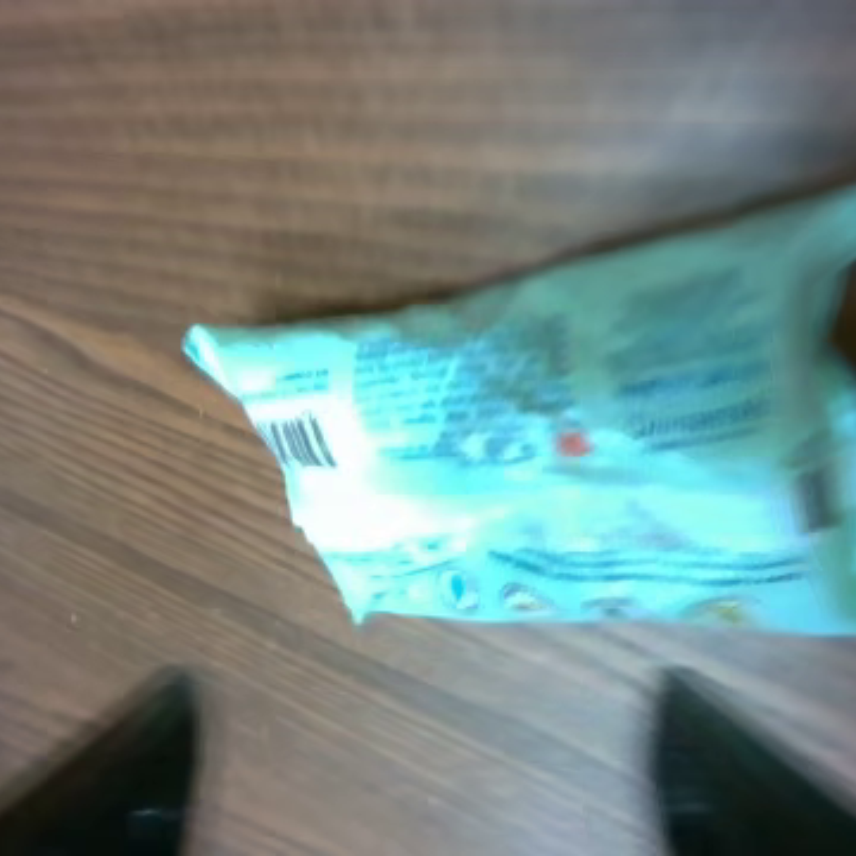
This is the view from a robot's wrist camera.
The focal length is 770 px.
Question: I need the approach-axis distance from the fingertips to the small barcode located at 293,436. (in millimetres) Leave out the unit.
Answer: 65

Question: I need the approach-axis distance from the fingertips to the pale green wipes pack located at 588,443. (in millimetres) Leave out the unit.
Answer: 41

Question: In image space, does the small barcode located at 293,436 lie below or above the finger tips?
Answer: above

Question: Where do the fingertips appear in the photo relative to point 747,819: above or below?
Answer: above

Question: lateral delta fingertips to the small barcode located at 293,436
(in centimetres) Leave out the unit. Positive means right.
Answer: -2.5

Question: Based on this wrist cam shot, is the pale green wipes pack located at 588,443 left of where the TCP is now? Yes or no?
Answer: no

